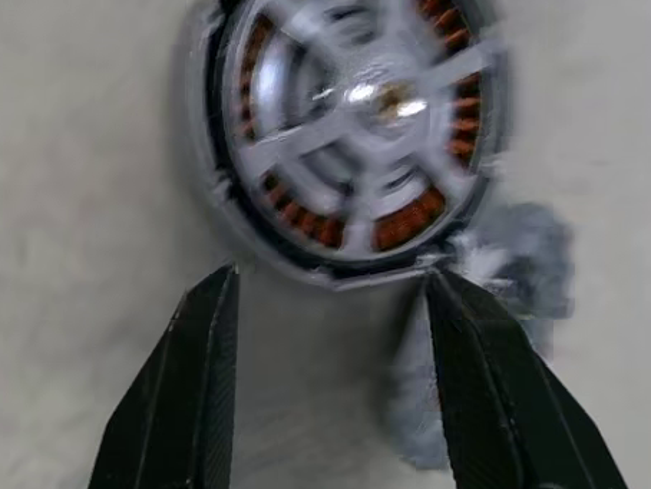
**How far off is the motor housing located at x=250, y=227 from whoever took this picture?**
~5.4 inches

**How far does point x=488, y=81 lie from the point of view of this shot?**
~5.6 inches

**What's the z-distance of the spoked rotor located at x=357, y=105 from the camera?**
~5.4 inches

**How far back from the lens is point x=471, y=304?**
~3.6 inches

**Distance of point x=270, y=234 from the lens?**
~5.5 inches

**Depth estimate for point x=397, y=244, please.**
~6.0 inches

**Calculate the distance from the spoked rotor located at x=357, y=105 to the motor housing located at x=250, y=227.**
~1.6 inches

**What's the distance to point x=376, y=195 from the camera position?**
~5.7 inches

